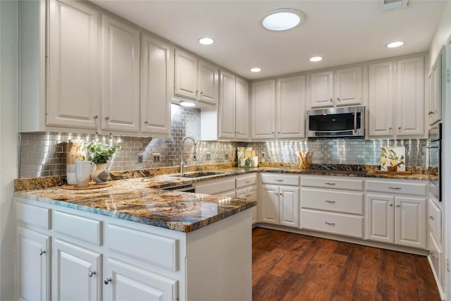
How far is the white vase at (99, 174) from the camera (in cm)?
227.3
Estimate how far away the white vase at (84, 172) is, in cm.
208.4
